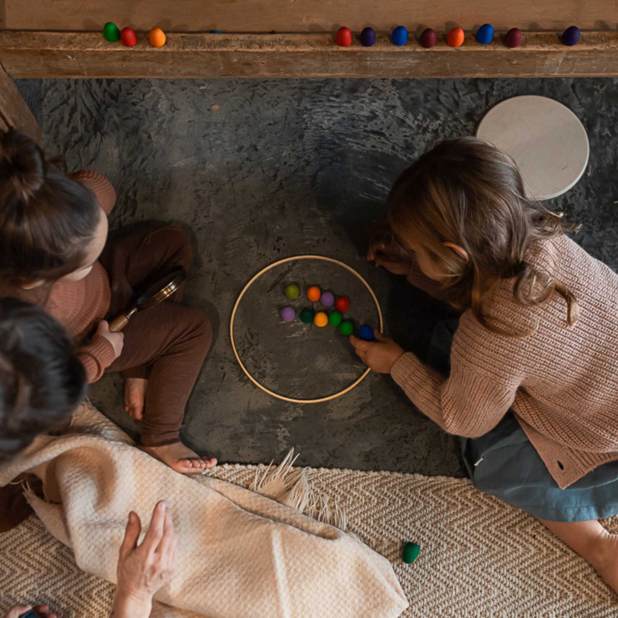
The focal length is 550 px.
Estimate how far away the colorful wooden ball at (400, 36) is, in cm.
104.7
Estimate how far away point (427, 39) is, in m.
1.050
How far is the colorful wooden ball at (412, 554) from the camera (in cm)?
109.1
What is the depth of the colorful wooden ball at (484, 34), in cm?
104.4
